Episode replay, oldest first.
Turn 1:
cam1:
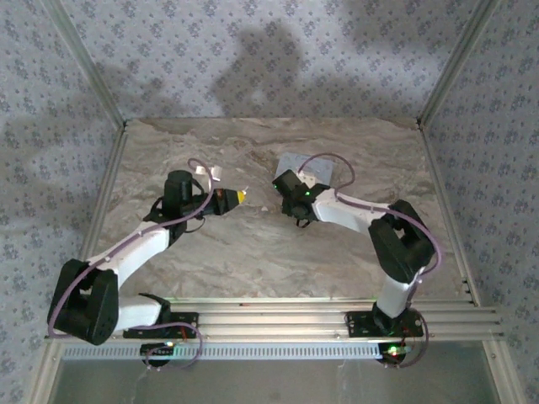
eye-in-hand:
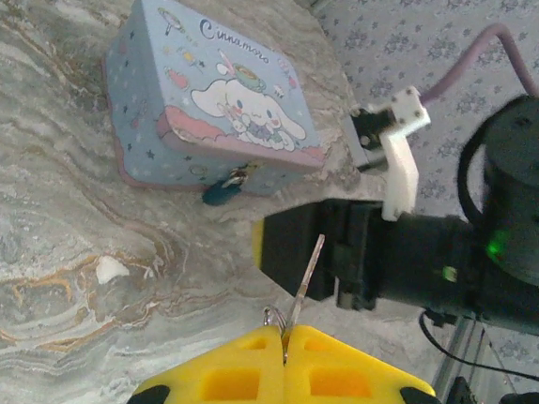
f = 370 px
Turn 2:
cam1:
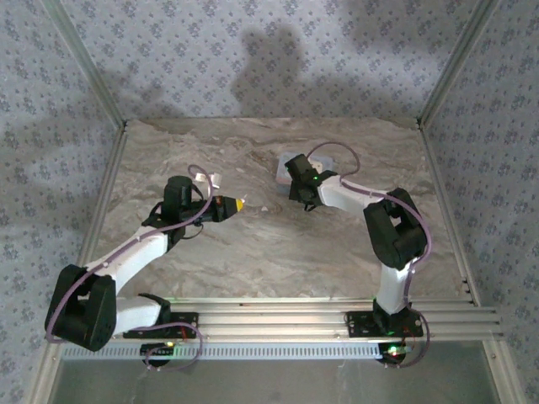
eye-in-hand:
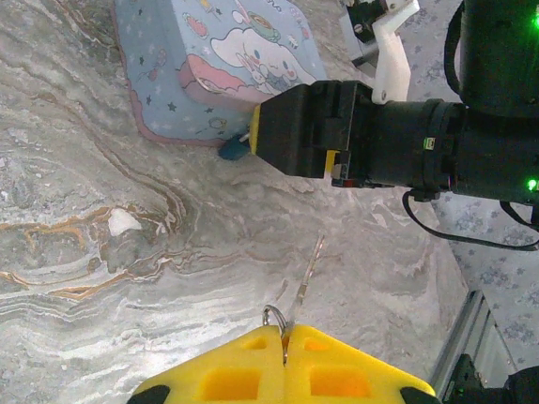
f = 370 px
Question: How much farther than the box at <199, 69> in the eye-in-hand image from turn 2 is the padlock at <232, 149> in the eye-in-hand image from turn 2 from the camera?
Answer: about 79 millimeters

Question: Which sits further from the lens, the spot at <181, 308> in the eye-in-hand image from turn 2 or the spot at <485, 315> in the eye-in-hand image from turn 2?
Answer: the spot at <485, 315> in the eye-in-hand image from turn 2

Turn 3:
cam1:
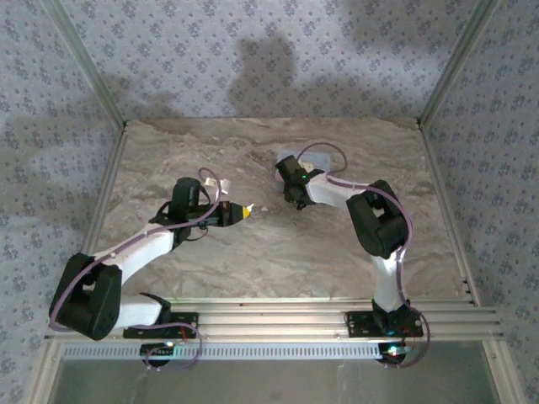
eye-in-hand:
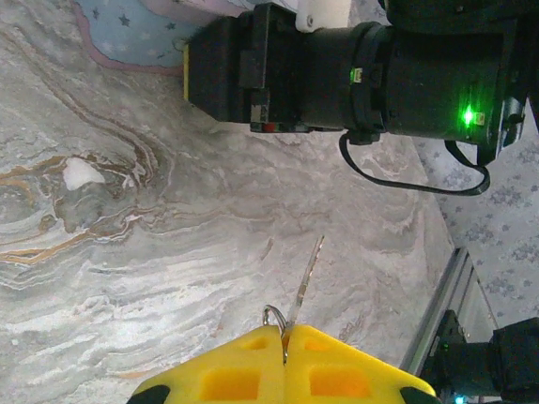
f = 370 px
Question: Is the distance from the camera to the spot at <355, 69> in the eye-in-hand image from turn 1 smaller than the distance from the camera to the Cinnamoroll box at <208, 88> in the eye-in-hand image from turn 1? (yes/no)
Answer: no

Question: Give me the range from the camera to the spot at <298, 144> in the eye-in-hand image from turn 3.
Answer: about 377 millimeters

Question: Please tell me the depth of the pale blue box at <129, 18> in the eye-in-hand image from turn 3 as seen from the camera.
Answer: about 207 millimeters

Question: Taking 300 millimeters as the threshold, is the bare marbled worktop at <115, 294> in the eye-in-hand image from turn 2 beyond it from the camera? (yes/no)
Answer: no

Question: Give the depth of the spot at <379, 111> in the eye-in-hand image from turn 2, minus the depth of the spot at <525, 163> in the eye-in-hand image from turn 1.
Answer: 110 millimeters

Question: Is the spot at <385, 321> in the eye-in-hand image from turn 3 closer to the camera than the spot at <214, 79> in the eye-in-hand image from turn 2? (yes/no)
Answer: no

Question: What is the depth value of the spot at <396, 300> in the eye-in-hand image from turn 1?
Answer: about 216 millimeters

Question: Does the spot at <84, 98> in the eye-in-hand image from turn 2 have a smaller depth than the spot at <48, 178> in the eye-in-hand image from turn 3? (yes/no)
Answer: no

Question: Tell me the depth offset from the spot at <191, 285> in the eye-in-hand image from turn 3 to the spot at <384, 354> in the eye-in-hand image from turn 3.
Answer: about 147 millimeters

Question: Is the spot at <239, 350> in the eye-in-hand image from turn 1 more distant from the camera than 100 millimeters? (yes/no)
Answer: no

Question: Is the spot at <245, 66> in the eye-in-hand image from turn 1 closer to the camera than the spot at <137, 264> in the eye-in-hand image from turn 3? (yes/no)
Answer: no

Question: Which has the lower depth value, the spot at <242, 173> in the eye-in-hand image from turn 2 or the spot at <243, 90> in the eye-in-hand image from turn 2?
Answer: the spot at <243, 90> in the eye-in-hand image from turn 2

